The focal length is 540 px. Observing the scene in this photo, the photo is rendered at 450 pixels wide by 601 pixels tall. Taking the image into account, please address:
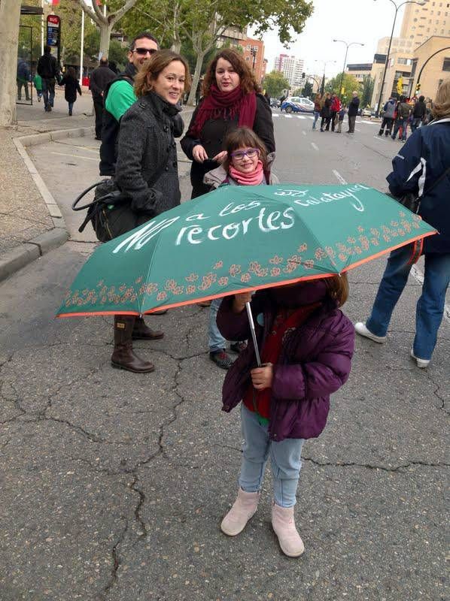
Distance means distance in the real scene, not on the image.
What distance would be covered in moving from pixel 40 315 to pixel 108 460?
2.04 m

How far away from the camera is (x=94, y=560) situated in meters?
2.18

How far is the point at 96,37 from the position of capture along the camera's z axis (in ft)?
230

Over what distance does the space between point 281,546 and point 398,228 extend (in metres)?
1.42

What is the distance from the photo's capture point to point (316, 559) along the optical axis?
89.0 inches

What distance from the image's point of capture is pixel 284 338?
2.04 meters

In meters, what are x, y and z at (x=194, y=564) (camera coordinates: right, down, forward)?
(-0.12, 1.08, 2.19)

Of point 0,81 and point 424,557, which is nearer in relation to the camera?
point 424,557

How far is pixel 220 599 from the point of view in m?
2.04

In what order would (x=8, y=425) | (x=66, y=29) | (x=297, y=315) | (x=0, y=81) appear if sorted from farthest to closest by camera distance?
(x=66, y=29), (x=0, y=81), (x=8, y=425), (x=297, y=315)

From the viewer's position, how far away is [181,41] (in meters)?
43.9

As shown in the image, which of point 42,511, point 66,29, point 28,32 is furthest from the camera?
point 66,29

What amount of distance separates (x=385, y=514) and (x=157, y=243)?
5.96 feet

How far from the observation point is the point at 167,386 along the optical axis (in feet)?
11.6

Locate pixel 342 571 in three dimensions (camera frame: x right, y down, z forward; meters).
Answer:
(0.49, 1.12, 2.21)

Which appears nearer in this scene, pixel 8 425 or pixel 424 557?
pixel 424 557

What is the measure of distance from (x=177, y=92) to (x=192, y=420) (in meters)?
2.06

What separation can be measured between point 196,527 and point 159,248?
4.73ft

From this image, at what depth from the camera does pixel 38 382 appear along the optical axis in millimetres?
3473

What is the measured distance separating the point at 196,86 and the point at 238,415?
4108 centimetres

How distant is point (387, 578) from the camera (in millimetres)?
2186

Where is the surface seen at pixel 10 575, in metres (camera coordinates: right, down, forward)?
(-0.83, 1.07, 2.08)

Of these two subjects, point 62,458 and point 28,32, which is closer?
point 62,458
